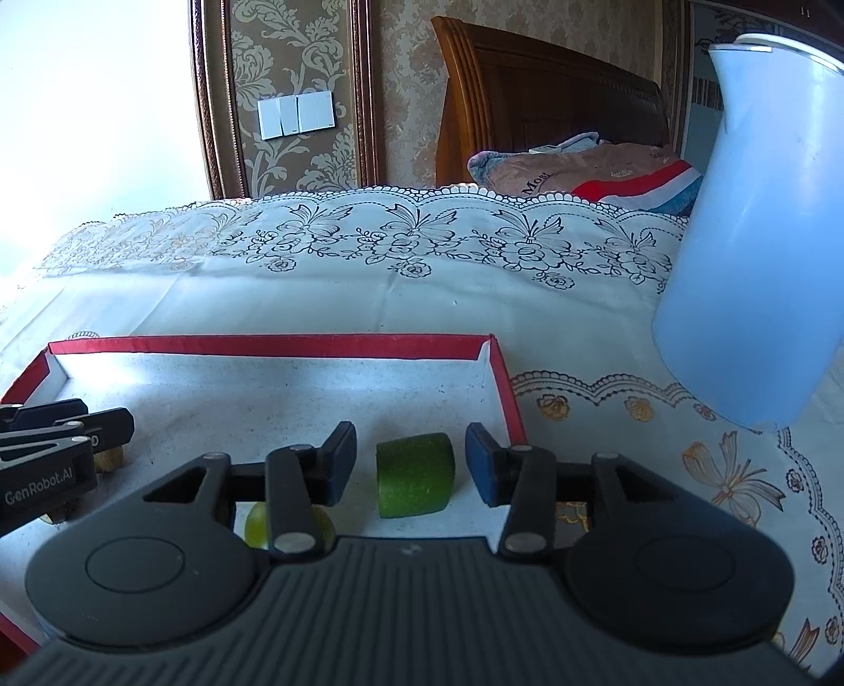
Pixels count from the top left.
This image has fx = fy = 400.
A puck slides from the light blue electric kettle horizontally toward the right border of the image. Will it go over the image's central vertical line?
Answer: no
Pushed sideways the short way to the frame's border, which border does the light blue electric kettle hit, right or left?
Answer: right
